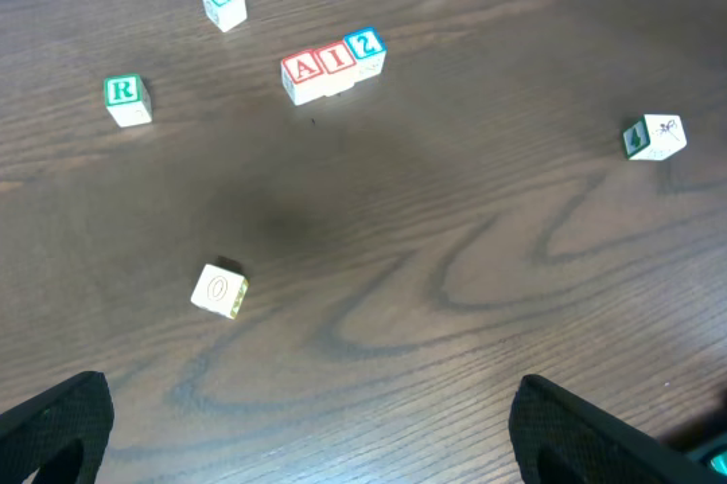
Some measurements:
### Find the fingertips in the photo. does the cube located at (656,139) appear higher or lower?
higher

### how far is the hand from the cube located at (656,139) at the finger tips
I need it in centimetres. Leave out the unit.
41.4

